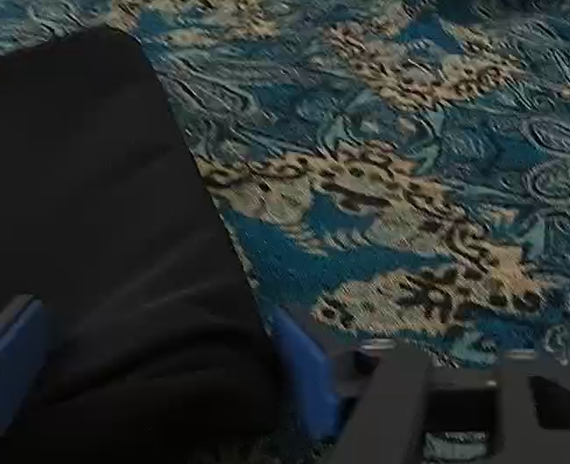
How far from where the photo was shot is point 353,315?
0.644 feet

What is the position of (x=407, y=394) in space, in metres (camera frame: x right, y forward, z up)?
(0.017, 0.084, -0.021)

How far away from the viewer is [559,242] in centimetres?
22.4

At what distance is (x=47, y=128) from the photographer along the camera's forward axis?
224mm

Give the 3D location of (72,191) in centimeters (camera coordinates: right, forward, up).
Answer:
(-6.7, 19.9, 1.2)

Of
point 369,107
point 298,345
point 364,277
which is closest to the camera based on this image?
point 298,345

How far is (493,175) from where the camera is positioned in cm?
25.9

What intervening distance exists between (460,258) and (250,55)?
0.187 metres

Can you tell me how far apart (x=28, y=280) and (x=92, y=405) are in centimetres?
6.4

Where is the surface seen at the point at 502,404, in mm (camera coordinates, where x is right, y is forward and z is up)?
(29, 81, -23)

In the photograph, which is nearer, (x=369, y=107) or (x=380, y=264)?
(x=380, y=264)

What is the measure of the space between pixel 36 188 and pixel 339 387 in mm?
142

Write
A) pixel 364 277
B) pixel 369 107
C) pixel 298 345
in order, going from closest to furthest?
pixel 298 345 < pixel 364 277 < pixel 369 107

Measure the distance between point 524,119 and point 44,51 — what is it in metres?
0.224

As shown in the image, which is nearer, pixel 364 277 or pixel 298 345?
pixel 298 345

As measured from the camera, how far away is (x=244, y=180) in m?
0.252

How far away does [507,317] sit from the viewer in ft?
0.639

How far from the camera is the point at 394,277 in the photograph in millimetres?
210

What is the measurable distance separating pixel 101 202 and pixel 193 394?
91mm

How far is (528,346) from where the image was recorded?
7.31 inches

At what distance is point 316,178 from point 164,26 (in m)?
0.190

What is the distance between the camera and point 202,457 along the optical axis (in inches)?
5.27
